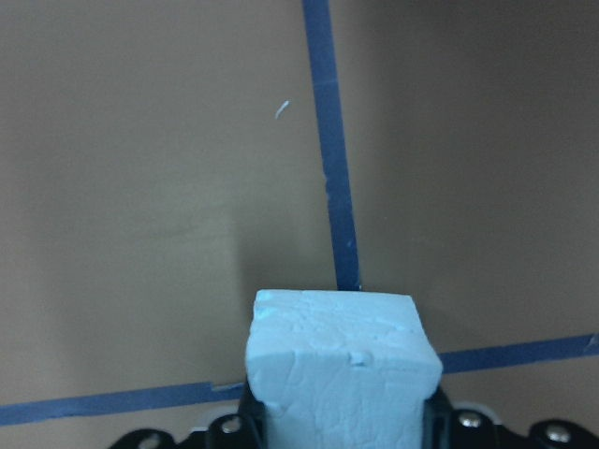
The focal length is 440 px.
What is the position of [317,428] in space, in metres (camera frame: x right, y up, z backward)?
(0.003, -0.064, -0.135)

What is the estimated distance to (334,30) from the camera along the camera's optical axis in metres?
0.174

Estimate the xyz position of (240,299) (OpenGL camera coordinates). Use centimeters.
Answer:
(-3.0, -3.5, -19.8)

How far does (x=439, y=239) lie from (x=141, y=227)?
0.427 feet

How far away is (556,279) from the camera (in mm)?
194

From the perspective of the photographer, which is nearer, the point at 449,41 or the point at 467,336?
the point at 449,41

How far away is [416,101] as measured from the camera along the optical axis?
0.179 metres

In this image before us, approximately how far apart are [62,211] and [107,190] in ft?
0.074

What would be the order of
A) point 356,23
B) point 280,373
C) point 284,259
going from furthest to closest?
1. point 284,259
2. point 356,23
3. point 280,373

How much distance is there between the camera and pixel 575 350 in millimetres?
201

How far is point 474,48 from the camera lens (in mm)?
175

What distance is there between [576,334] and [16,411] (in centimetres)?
26.5

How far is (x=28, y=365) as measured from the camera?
20.3 cm

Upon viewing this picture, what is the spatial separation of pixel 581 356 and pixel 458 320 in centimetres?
6.1

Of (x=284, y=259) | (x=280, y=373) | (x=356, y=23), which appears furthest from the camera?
(x=284, y=259)

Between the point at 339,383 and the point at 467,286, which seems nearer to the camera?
the point at 339,383

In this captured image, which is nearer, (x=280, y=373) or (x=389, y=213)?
(x=280, y=373)

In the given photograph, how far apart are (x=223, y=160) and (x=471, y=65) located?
0.357 feet

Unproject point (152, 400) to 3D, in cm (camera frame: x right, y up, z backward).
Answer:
(-7.4, -8.5, -20.8)

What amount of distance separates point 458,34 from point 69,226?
7.18 inches

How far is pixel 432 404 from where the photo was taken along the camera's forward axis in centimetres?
12.9

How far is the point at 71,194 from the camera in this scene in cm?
18.9

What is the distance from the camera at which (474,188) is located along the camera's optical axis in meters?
0.186
